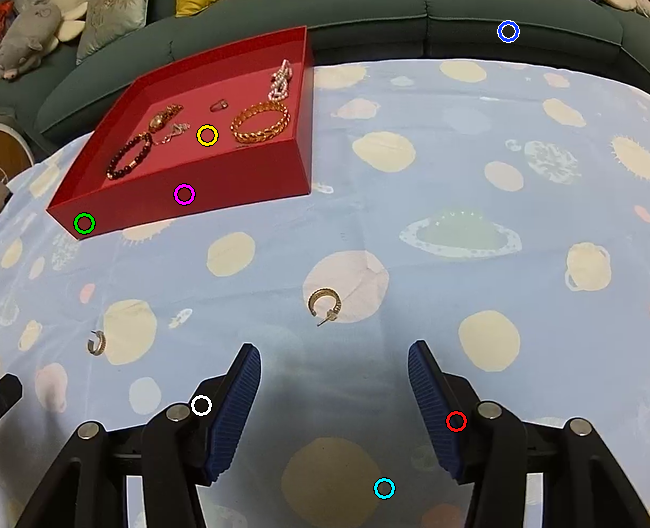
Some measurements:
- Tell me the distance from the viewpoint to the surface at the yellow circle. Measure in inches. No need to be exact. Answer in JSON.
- {"value_in": 11}
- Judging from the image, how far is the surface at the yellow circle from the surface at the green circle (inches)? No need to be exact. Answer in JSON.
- {"value_in": 6}
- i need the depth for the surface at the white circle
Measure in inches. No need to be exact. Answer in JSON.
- {"value_in": 3}
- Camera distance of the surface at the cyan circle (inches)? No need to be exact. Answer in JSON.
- {"value_in": 5}
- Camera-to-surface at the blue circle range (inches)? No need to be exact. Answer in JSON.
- {"value_in": 24}
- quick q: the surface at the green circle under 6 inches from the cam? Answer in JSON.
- {"value": false}
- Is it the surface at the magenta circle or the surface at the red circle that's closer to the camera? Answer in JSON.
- {"value": "surface at the red circle"}
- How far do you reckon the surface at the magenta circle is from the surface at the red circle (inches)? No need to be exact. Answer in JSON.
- {"value_in": 8}
